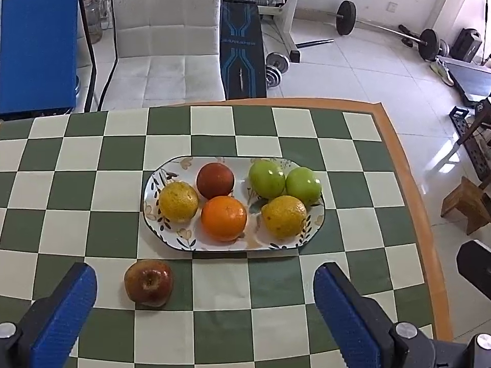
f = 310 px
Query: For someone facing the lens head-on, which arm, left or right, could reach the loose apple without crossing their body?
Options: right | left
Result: right
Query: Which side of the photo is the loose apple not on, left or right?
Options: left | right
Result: right
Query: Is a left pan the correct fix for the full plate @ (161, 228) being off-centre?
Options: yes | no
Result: yes
